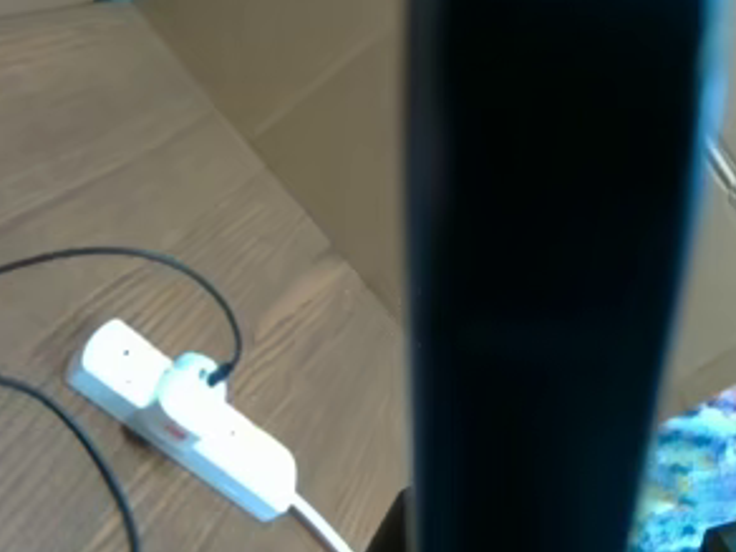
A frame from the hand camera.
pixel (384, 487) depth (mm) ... 837
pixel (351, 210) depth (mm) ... 1005
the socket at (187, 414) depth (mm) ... 618
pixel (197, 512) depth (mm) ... 642
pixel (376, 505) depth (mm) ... 815
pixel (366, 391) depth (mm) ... 907
